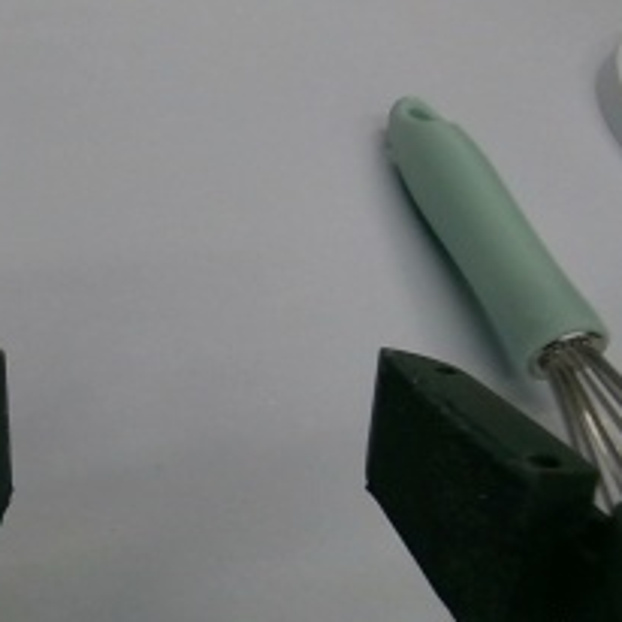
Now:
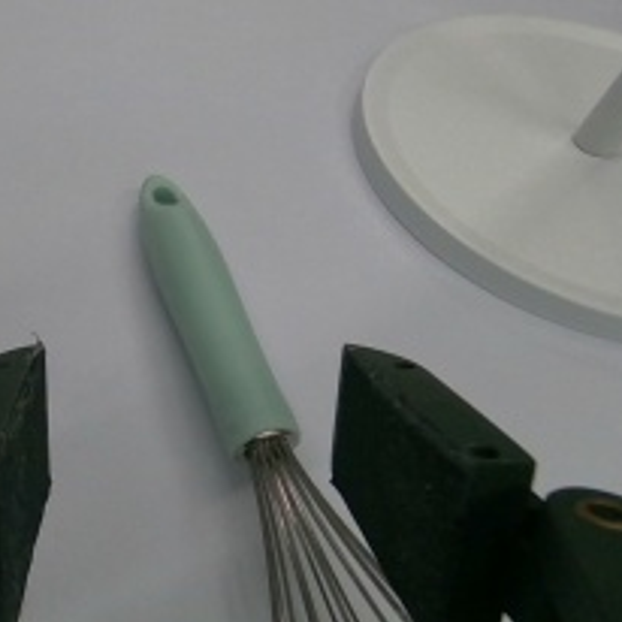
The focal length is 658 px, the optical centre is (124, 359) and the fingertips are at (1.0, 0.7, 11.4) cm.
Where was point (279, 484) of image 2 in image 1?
[587, 388]
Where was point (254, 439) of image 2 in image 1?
[556, 341]
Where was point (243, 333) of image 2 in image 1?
[528, 240]
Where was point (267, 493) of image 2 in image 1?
[573, 399]
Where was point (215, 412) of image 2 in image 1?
[494, 317]
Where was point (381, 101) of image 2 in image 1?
out of view
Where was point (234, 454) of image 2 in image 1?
[527, 359]
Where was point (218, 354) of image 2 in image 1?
[502, 257]
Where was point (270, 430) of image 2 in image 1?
[578, 331]
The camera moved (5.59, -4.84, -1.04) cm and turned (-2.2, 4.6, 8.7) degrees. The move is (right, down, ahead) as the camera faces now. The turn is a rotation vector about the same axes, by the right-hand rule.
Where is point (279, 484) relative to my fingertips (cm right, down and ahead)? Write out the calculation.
Same point in image 1: (587, 388)
Lens distortion: small
With the camera's turn undone = (587, 388) rotated by (2.2, -4.6, -8.7) degrees = (510, 299)
Parallax in x = 510 − 279 = 231 px
Pixels from centre = 510 − 124 = 386 px
Depth = (focal length × move right − pixels from centre × move ahead) ÷ parallax = (658 × 5.59 − 386 × (-1.04)) ÷ 231 = (3678.22 − (-401.44)) ÷ 231 = 4079.66 ÷ 231 = 17.7 cm
Right of the camera = (x − centre x) × depth ÷ focal length = (279 − 124) × 17.7 ÷ 658 = 4.2 cm
Down from the camera = (y − centre y) × depth ÷ focal length = (484 − 359) × 17.7 ÷ 658 = 3.4 cm
Offset = (right, down, depth) − fingertips = (4.2, 3.4, 17.7) − (1.0, 0.7, 11.4) = (3.2, 2.7, 6.3) cm
Between the fingers? no
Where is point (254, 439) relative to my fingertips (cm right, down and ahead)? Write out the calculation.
Same point in image 1: (556, 341)
Lens distortion: small
With the camera's turn undone = (556, 341) rotated by (2.2, -4.6, -8.7) degrees = (476, 259)
Parallax in x = 476 − 254 = 222 px
Pixels from centre = 476 − 124 = 352 px
Depth = (focal length × move right − pixels from centre × move ahead) ÷ parallax = (658 × 5.59 − 352 × (-1.04)) ÷ 222 = (3678.22 − (-366.08)) ÷ 222 = 4044.3 ÷ 222 = 18.2 cm
Right of the camera = (x − centre x) × depth ÷ focal length = (254 − 124) × 18.2 ÷ 658 = 3.6 cm
Down from the camera = (y − centre y) × depth ÷ focal length = (439 − 359) × 18.2 ÷ 658 = 2.2 cm
Offset = (right, down, depth) − fingertips = (3.6, 2.2, 18.2) − (1.0, 0.7, 11.4) = (2.6, 1.5, 6.8) cm
Between the fingers? no
